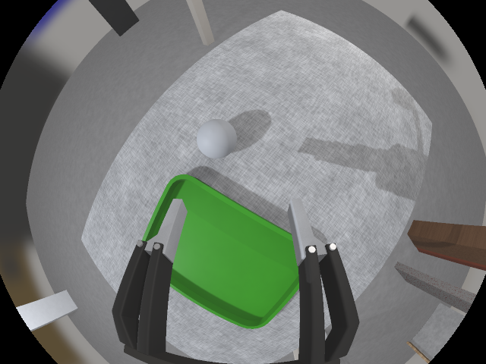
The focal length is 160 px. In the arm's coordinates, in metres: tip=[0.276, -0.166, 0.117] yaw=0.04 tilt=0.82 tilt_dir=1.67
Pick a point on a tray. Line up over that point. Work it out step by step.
Tray: pixel (228, 255)
Going straight down, the gripper lands at: (245, 202)
Gap right in the picture ≈ -0.026 m
Gap up in the picture ≈ -0.083 m
Picture right, in the arm's axes = (cos(yaw), sin(yaw)) = (cos(0.04), sin(0.04)) = (0.999, 0.040)
Picture up, in the arm's axes = (-sin(yaw), cos(yaw)) = (-0.040, 0.999)
Move = gap right × picture right + gap up × picture up = -0.026 × (0.999, 0.040) + (-0.083) × (-0.040, 0.999) = (-0.023, -0.084) m
Goal = tip + move = (0.276, -0.166) + (-0.023, -0.084) = (0.253, -0.250) m
Length of the move = √((-0.023)² + (-0.084)²) = 0.087 m
Already lined up (within 0.02 m)? 0.087 ≥ 0.02, so no
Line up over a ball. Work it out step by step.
Ball: pixel (216, 139)
Going straight down, the gripper lands at: (245, 202)
Gap right in the picture ≈ -0.031 m
Gap up in the picture ≈ 0.078 m
Picture right, in the arm's axes = (cos(yaw), sin(yaw)) = (cos(0.04), sin(0.04)) = (0.999, 0.040)
Picture up, in the arm's axes = (-sin(yaw), cos(yaw)) = (-0.040, 0.999)
Move = gap right × picture right + gap up × picture up = -0.031 × (0.999, 0.040) + 0.078 × (-0.040, 0.999) = (-0.034, 0.077) m
Goal = tip + move = (0.276, -0.166) + (-0.034, 0.077) = (0.242, -0.089) m
Length of the move = √((-0.034)² + 0.077²) = 0.084 m
Already lined up (within 0.02 m)? 0.084 ≥ 0.02, so no
